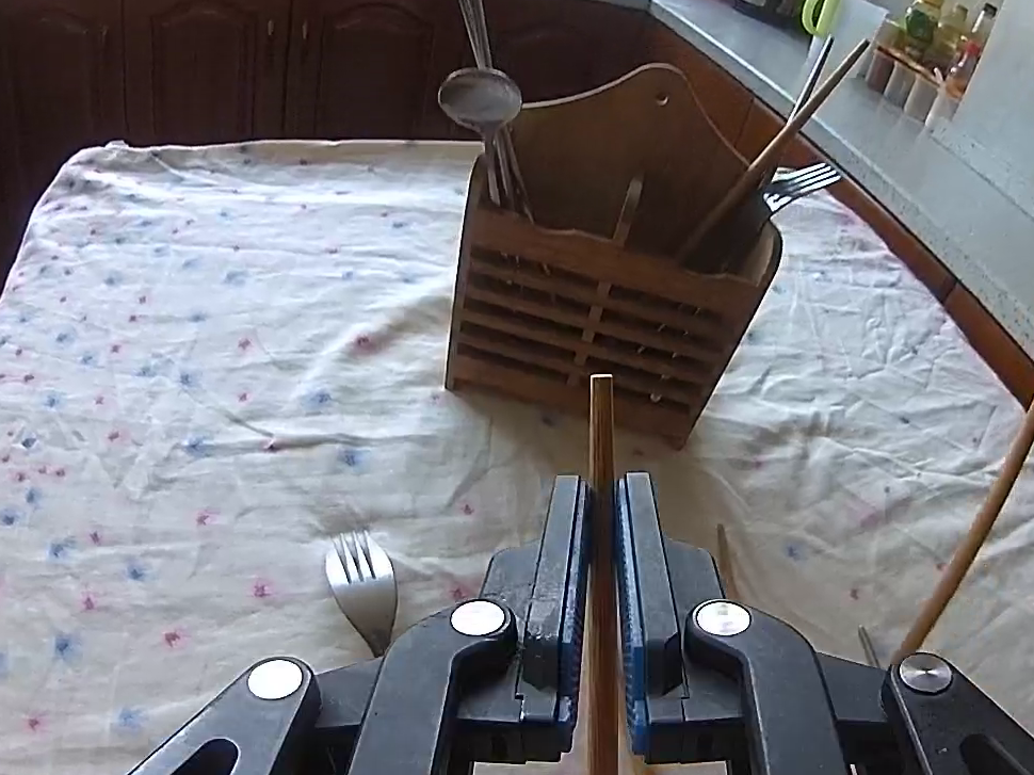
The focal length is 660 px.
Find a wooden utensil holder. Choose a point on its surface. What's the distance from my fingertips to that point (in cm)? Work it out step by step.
Where the fingertips would meet: pixel (591, 496), depth ≈ 13.1 cm
Wooden utensil holder: pixel (551, 306), depth ≈ 32.1 cm
Forward = object depth − fingertip depth = 32.1 − 13.1 = 19.0 cm
Right of the fingertips ≈ -2.0 cm
Down from the fingertips ≈ -4.4 cm
Straight-line distance = √(forward² + right² + down²) = √(19.0² + (-2.0)² + (-4.4)²) = 19.6 cm
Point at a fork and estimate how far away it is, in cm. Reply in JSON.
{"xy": [361, 576], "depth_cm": 25.0}
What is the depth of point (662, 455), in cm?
36.3
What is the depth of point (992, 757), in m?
0.046
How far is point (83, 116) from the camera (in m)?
0.995
